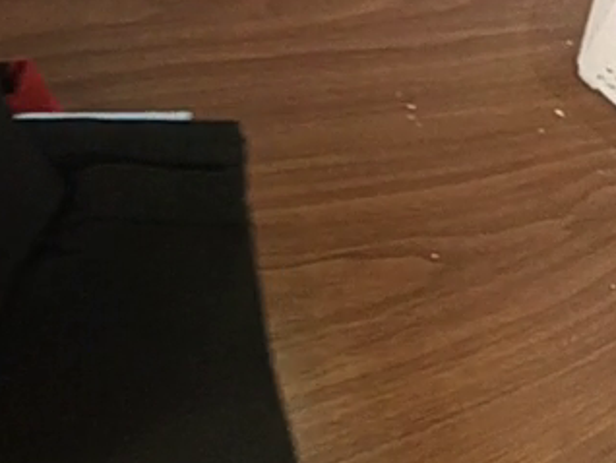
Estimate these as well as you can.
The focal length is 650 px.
> What's the distance to the surface at 90,376 from the camera position in cm?
16.0 centimeters
> how far away is the surface at 444,51 from the camera in this shot
Report lengths in cm.
44.3 centimeters
> Camera distance of the surface at 202,219 in cm?
19.0 centimeters
